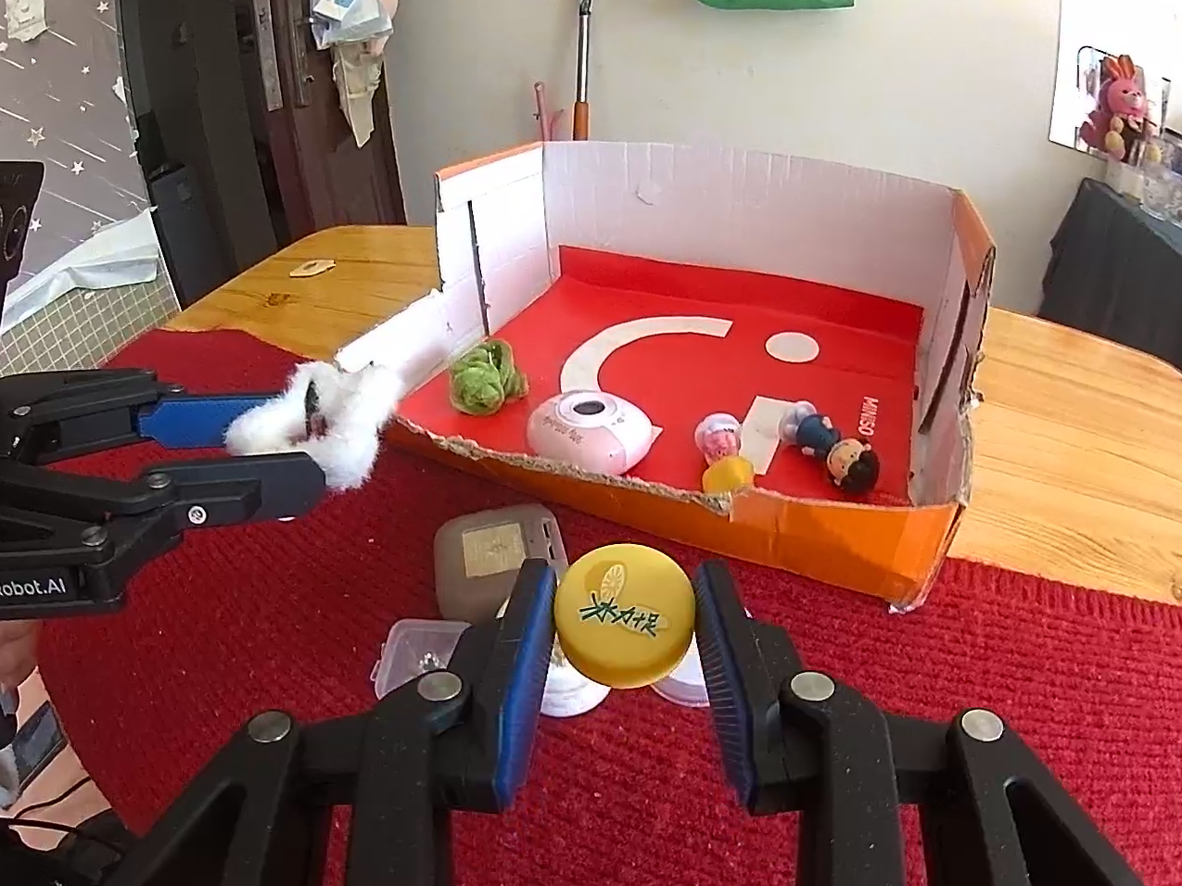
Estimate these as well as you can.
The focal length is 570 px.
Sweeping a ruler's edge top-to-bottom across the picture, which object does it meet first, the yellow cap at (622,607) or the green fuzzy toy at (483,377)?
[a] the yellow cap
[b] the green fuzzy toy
b
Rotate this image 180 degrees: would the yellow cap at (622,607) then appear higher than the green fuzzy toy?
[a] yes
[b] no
a
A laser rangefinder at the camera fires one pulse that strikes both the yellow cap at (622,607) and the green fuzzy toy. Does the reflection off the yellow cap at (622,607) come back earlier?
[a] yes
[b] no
a
